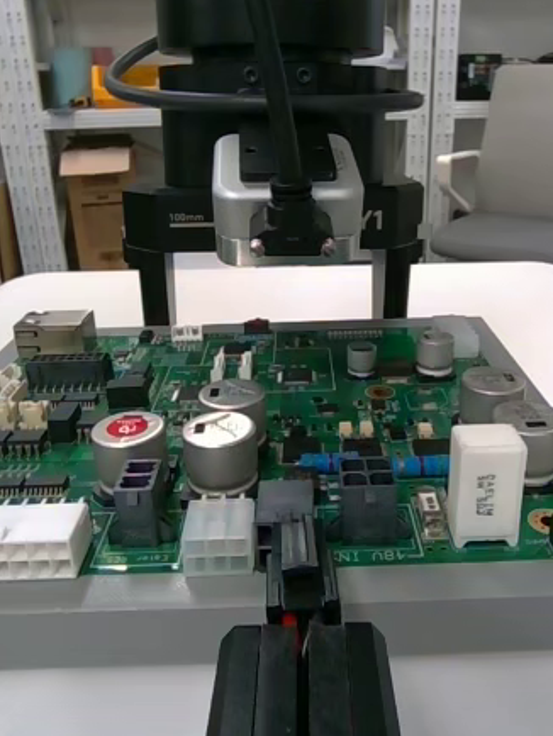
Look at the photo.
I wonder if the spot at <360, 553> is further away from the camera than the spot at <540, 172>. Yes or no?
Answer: no
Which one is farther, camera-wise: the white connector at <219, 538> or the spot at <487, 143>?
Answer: spot at <487, 143>
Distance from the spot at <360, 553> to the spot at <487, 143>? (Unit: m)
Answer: 2.19
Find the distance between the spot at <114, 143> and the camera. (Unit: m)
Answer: 2.39
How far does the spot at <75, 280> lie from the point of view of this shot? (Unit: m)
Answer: 0.85
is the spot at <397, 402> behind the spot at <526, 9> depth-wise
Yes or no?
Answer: no
